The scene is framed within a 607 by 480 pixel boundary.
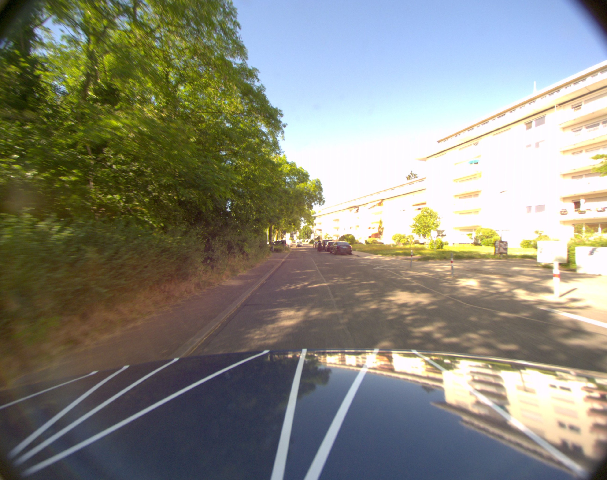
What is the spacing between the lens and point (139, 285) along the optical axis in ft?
14.6

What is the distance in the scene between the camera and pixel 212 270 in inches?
338

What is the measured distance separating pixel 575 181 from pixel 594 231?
270 inches

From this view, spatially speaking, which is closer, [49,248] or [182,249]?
[49,248]

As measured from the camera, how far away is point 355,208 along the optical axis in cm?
6636

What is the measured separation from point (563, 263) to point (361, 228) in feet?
179

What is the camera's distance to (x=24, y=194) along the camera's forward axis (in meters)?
4.35

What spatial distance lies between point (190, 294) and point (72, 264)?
292 cm

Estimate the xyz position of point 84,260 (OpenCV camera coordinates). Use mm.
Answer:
(-3780, 313, 3661)

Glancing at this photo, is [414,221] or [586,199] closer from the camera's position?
[586,199]

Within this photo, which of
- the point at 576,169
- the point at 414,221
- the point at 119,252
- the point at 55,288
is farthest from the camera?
the point at 414,221

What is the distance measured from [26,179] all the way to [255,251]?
36.2 feet

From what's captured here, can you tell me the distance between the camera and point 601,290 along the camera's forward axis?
6.99 metres

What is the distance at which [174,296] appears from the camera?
566 centimetres

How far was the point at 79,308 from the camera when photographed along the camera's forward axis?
3580 mm

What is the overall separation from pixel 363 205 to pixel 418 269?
51.1 metres

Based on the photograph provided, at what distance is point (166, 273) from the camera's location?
5.52 meters

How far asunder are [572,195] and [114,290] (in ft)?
129

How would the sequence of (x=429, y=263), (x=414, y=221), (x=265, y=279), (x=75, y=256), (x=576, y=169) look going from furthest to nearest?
(x=414, y=221) → (x=576, y=169) → (x=429, y=263) → (x=265, y=279) → (x=75, y=256)

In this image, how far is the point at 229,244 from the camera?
36.1 ft

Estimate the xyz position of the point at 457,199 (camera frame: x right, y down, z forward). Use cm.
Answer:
(2633, -732, 3680)

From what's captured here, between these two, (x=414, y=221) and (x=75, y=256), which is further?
(x=414, y=221)

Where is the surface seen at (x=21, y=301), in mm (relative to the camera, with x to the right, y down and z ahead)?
(-3631, 753, 2731)
